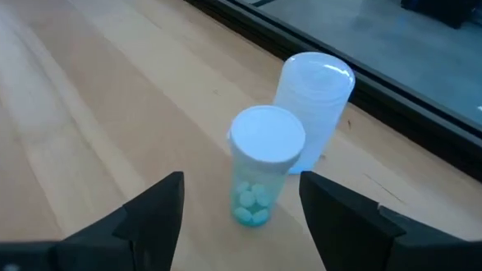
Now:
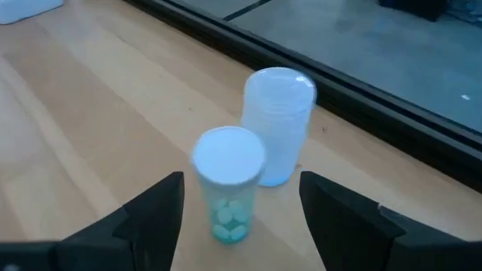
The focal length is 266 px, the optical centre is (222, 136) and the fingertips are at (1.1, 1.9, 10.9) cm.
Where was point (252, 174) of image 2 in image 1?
[290, 155]
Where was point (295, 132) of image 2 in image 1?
[329, 120]
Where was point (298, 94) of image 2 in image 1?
[336, 80]
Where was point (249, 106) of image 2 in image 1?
[284, 89]
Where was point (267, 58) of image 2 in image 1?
[296, 47]
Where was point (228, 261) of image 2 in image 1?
[246, 244]
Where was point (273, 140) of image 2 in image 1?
[309, 125]
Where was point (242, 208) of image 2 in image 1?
[265, 193]
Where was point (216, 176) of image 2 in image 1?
[254, 152]
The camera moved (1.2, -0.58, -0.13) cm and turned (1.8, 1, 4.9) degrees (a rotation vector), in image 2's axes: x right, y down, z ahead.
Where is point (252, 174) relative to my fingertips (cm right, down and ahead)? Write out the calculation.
Match in image 1: (290, 155)
Lens distortion: small
Without the rotation = (290, 155) rotated by (-1.8, -1, -4.9) degrees = (287, 158)
Disparity in x = 287 - 252 = 35 px
Pixels from centre = 287 - 222 = 65 px
Depth = (focal length * move right - pixels from centre * move ahead) / disparity = (266 * 1.2 - 65 * (-0.13)) / 35 = (319.2 - (-8.45)) / 35 = 327.65 / 35 = 9.4 cm
Right of the camera = (x - centre x) * depth / focal length = (252 - 222) * 9.4 / 266 = 1.1 cm
Down from the camera = (y - centre y) * depth / focal length = (174 - 136) * 9.4 / 266 = 1.3 cm
From the fingertips = (right, down, depth) - fingertips = (1.1, 1.3, 9.4) - (1.1, 1.9, 10.9) = (0.0, -0.6, -1.5) cm
Between the fingers? maybe
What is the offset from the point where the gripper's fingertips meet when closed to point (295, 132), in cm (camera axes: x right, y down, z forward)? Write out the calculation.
Match in image 1: (329, 120)
Lens distortion: small
Without the rotation = (329, 120) rotated by (-1.8, -1, -4.9) degrees = (322, 120)
Disparity in x = 322 - 295 = 27 px
Pixels from centre = 322 - 222 = 100 px
Depth = (focal length * move right - pixels from centre * move ahead) / disparity = (266 * 1.2 - 100 * (-0.13)) / 27 = (319.2 - (-13)) / 27 = 332.2 / 27 = 12.3 cm
Right of the camera = (x - centre x) * depth / focal length = (295 - 222) * 12.3 / 266 = 3.4 cm
Down from the camera = (y - centre y) * depth / focal length = (132 - 136) * 12.3 / 266 = -0.2 cm
From the fingertips = (right, down, depth) - fingertips = (3.4, -0.2, 12.3) - (1.1, 1.9, 10.9) = (2.3, -2.1, 1.4) cm
Between the fingers? no
